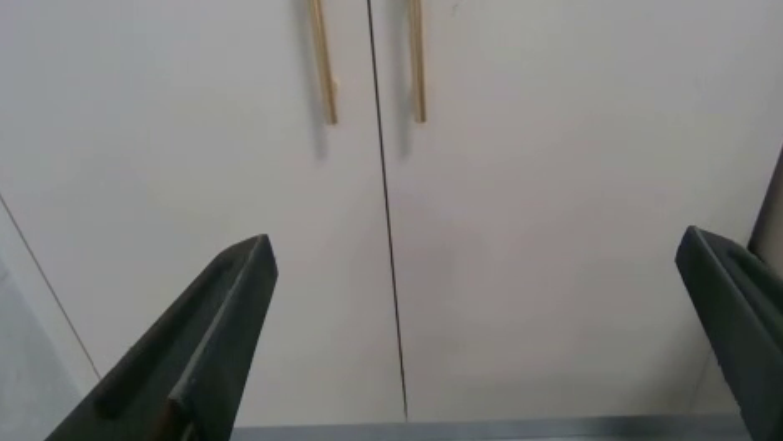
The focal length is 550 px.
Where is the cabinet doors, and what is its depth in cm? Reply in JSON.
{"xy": [573, 186], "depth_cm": 57.5}
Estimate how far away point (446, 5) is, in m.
0.466
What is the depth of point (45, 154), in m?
0.544
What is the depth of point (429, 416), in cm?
80.3
